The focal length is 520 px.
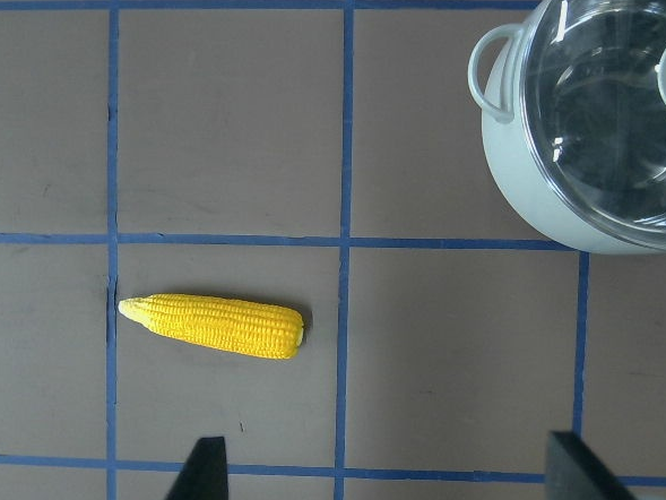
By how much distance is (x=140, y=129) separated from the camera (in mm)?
540

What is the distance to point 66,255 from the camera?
1.797 feet

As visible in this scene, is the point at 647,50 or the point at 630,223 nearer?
the point at 630,223

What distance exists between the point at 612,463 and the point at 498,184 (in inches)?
12.04

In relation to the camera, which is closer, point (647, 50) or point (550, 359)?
point (647, 50)

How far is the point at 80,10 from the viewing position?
540 mm

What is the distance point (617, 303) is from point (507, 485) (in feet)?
0.71

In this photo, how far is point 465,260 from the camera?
0.53m

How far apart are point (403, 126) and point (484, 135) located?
0.08m

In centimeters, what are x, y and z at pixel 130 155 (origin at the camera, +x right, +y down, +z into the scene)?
(-20.7, -9.7, 54.1)

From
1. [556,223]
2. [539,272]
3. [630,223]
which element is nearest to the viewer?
[630,223]

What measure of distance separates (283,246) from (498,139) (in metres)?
0.23

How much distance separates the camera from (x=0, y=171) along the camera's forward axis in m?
0.55

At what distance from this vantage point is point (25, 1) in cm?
54.3

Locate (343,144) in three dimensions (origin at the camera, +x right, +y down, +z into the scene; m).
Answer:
(0.010, -0.107, 0.529)

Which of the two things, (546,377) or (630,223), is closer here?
(630,223)

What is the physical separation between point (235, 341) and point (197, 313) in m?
0.04

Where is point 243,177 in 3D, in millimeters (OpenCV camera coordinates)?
(-91, -74, 536)

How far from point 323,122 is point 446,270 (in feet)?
0.64

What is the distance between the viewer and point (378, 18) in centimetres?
52.4

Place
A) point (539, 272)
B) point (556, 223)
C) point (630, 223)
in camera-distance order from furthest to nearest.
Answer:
point (539, 272) → point (556, 223) → point (630, 223)

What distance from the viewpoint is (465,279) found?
0.53m

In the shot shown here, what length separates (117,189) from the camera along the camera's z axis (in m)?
0.54
